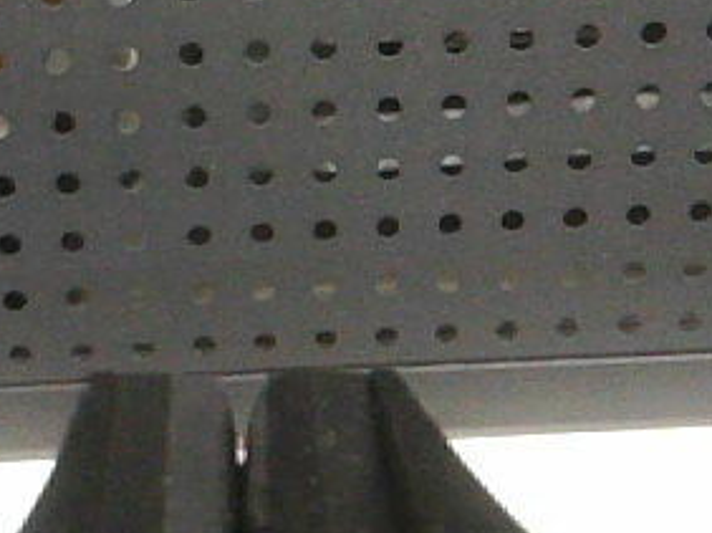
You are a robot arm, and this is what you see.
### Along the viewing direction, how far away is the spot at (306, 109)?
30.3 centimetres

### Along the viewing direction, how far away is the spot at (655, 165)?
32.1 centimetres

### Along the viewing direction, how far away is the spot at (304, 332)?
32.9 centimetres

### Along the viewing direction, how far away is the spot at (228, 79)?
29.7 centimetres

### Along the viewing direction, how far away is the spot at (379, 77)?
30.2 centimetres

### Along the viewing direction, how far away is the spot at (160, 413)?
10.2 centimetres

